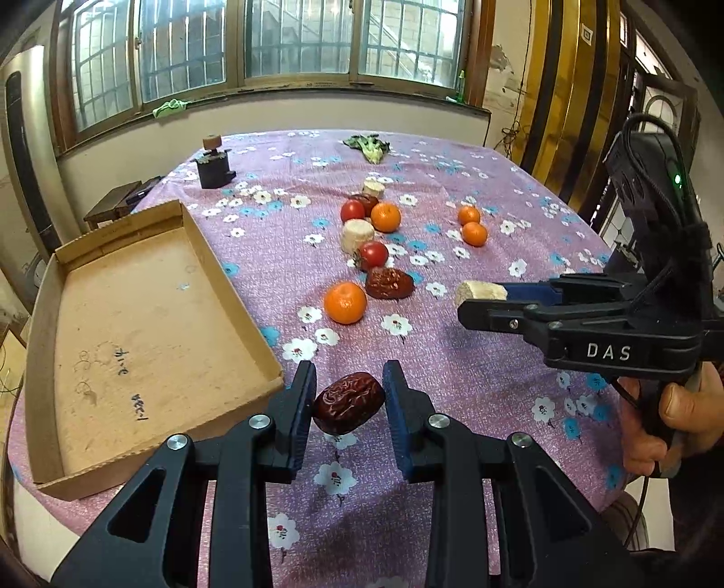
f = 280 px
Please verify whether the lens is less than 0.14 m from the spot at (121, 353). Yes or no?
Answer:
no
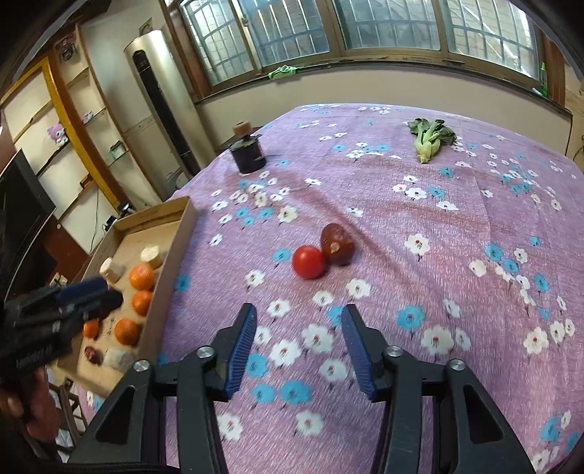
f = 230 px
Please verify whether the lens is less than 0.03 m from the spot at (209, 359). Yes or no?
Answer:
no
